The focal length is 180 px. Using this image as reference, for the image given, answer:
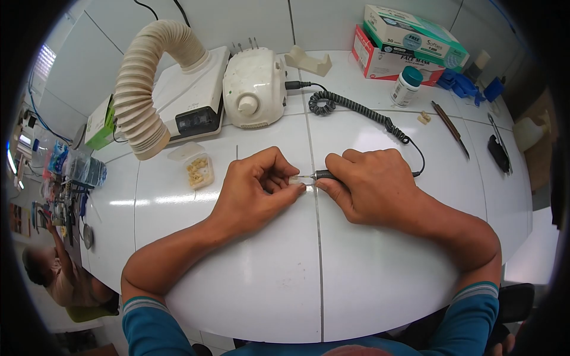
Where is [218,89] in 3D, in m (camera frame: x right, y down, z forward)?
(-0.119, -0.168, 0.277)

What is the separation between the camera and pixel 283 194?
0.767 ft

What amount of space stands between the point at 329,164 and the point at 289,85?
0.167m

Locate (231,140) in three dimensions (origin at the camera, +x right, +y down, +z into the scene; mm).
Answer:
(-99, -81, 317)

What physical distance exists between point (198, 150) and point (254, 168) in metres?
0.141

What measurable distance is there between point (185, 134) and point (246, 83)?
0.141 m

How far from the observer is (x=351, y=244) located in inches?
9.82

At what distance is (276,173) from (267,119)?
0.096 meters

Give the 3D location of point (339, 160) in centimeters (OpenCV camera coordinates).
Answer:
(6.9, -3.1, 22.6)

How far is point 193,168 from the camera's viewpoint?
29.9 cm

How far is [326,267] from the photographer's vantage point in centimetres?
24.6

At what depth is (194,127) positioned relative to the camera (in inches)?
10.77

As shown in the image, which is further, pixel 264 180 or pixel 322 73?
pixel 322 73

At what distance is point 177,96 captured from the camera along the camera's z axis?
27.1 centimetres

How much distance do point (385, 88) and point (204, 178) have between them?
0.397m

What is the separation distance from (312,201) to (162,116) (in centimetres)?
31.2

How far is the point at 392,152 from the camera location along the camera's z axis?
0.682ft

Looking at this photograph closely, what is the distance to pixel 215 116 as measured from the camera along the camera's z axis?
0.903 ft

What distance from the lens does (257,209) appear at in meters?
0.216
